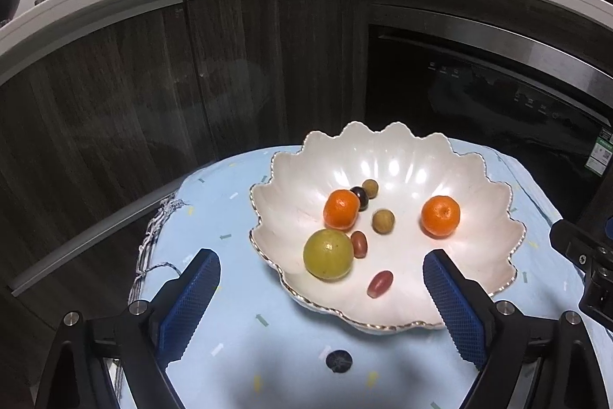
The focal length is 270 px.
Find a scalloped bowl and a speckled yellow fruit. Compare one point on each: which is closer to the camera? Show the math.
Scalloped bowl: at (411, 168), depth ≈ 35.4 cm
Speckled yellow fruit: at (328, 254), depth ≈ 23.4 cm
Comparison: 23.4 < 35.4
Closer: speckled yellow fruit
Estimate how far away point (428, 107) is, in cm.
55.6
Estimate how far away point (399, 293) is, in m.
0.238
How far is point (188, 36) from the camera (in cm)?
35.6
